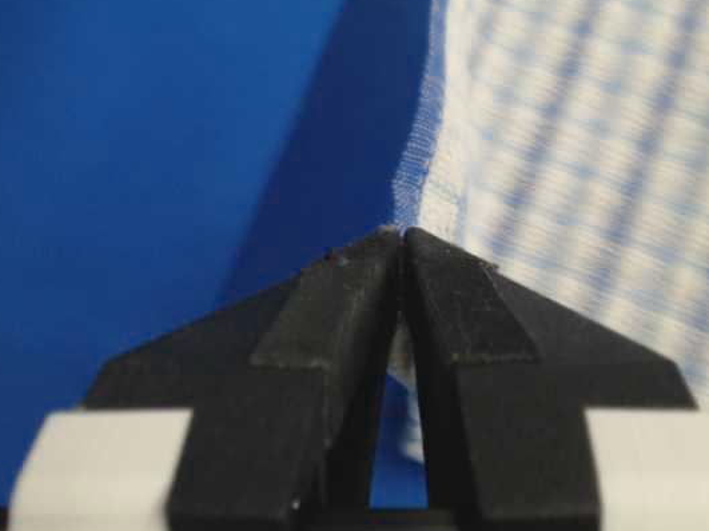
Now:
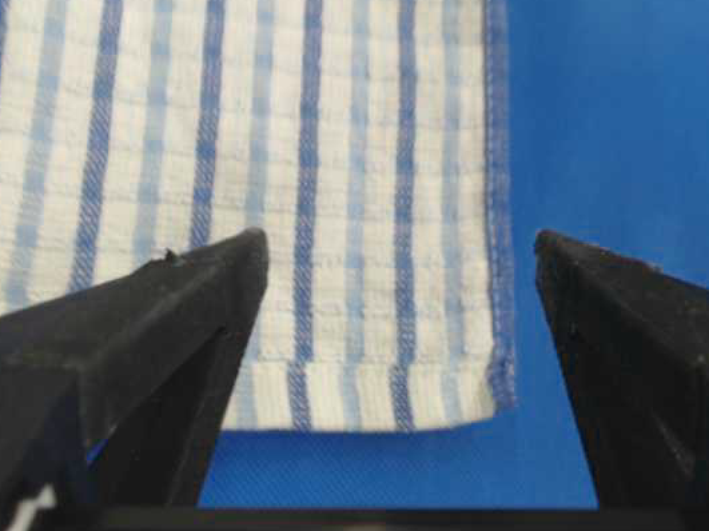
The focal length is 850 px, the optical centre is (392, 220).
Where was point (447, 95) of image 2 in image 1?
out of view
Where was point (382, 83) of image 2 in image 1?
out of view
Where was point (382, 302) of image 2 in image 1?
out of view
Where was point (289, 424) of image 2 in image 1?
out of view
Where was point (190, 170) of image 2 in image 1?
out of view
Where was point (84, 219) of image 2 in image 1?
out of view
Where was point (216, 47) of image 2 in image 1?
out of view
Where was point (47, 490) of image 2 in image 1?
on the gripper
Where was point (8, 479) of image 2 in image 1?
on the gripper
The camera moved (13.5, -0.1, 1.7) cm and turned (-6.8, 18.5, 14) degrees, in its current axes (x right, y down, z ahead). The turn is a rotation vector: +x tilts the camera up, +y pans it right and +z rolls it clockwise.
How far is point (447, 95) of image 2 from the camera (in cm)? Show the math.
Match in image 1: out of view, so can't triangulate
Depth by eye ≈ 24.8 cm
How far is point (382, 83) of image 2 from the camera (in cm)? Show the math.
Match in image 1: out of view, so can't triangulate
Depth by eye ≈ 24.3 cm
